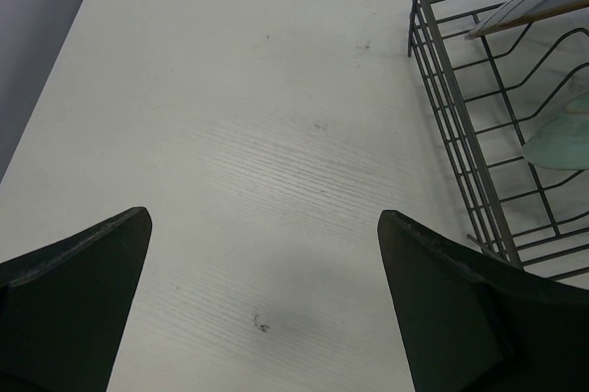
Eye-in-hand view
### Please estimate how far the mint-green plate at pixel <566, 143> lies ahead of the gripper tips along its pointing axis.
11.6 cm.

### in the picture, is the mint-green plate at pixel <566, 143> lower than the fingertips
No.

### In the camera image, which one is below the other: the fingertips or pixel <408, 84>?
The fingertips.

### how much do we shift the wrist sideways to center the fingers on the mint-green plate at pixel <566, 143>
Right 21.8 cm.

